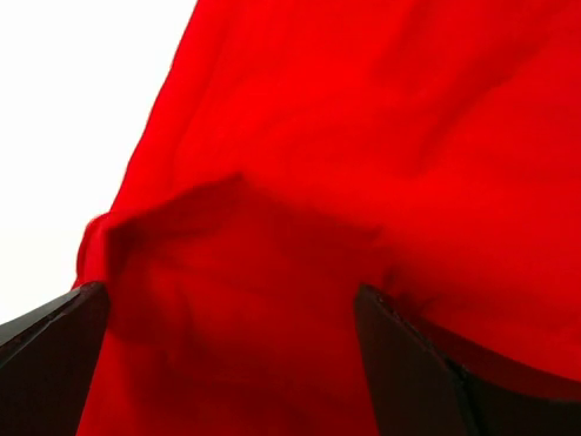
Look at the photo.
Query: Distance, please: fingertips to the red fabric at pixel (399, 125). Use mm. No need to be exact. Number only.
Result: 90
